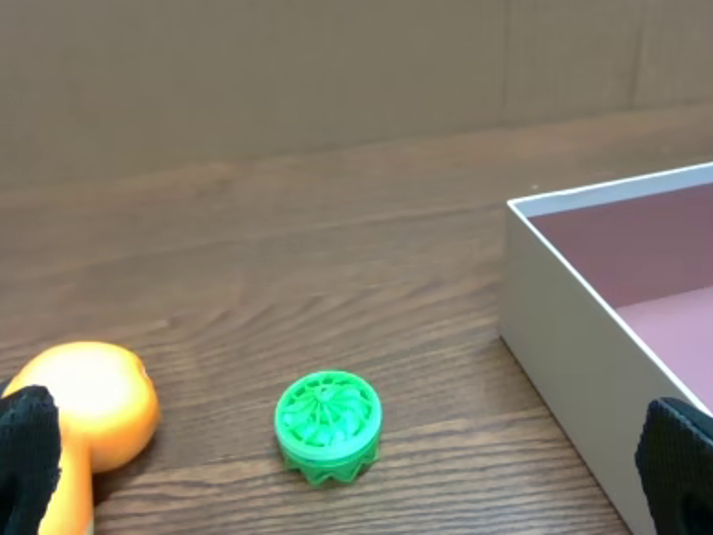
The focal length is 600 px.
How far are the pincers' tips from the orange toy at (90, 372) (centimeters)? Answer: roughly 21.7 centimeters
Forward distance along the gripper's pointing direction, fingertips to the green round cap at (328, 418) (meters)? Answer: roughly 0.137 meters
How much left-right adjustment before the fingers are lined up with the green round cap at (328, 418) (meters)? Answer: left 0.012 meters
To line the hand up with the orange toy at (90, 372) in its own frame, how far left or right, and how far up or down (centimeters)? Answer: left 12.0 centimeters, down 11.6 centimeters
